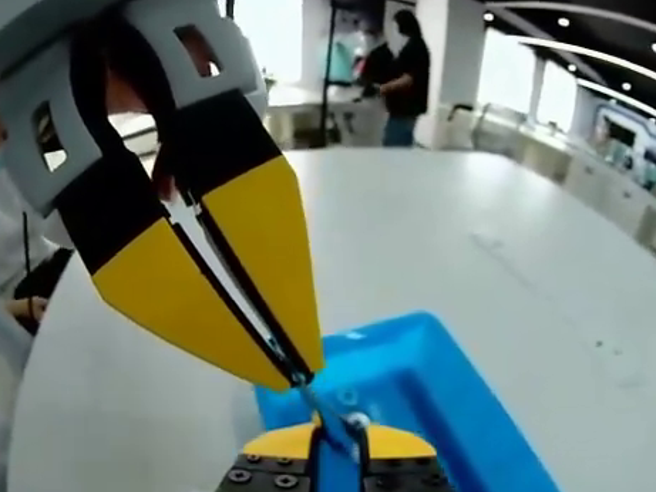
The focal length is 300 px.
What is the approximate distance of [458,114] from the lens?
8.815 ft

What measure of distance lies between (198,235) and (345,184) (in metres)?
0.273

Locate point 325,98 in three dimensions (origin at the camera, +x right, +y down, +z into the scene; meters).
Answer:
(-0.022, -0.895, 1.685)

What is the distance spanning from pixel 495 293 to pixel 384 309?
0.447 feet

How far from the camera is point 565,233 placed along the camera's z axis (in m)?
0.445

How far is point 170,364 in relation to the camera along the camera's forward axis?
0.211m

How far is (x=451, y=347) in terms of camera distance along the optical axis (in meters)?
0.173

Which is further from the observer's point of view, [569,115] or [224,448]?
[569,115]

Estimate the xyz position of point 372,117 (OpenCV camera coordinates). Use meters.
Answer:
(0.328, -0.993, 2.162)

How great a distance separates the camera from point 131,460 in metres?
0.137

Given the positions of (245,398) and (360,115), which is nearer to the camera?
(245,398)

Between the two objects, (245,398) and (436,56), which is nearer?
(245,398)

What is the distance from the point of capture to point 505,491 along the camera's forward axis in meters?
0.110

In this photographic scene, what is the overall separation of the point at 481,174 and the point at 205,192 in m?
0.747

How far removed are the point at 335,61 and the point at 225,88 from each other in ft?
6.364

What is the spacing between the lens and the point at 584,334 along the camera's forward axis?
241 millimetres

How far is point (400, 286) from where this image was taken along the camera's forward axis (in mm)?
305
